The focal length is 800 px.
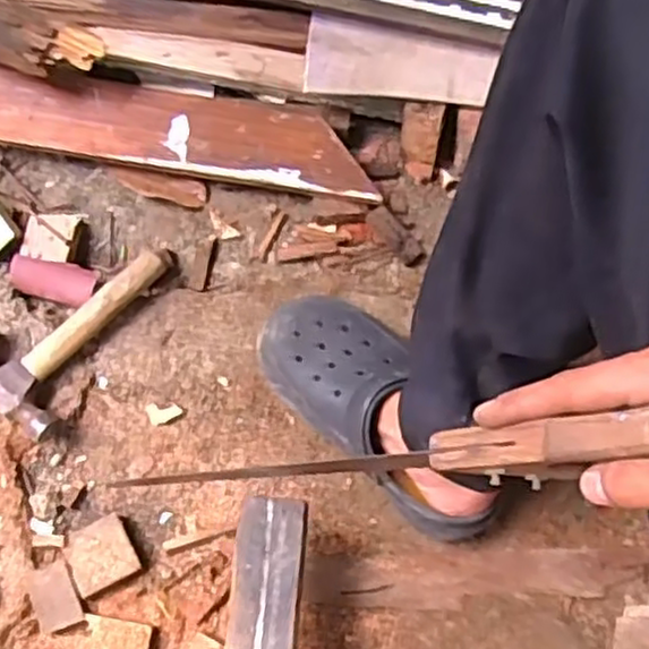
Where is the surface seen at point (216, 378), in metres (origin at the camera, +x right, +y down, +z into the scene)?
(-0.109, 0.058, 0.796)

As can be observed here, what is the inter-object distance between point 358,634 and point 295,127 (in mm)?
509

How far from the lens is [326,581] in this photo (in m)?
0.717

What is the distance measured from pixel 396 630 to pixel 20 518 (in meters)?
0.368

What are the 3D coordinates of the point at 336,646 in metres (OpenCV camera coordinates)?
(0.010, 0.295, 0.707)

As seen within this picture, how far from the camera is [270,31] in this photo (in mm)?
879

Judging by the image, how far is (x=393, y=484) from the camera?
0.706 meters

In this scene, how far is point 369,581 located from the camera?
2.362 feet

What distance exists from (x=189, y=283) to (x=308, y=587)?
13.03 inches

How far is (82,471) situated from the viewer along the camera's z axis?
2.529 feet

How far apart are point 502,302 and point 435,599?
342mm

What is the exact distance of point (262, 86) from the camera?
88.8 centimetres

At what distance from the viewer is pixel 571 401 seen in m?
0.347

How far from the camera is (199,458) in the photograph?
77.2 cm

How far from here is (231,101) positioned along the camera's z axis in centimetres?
87.7

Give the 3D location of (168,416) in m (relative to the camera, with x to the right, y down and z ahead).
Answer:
(-0.156, 0.094, 0.780)

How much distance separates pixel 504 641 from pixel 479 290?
1.232 ft
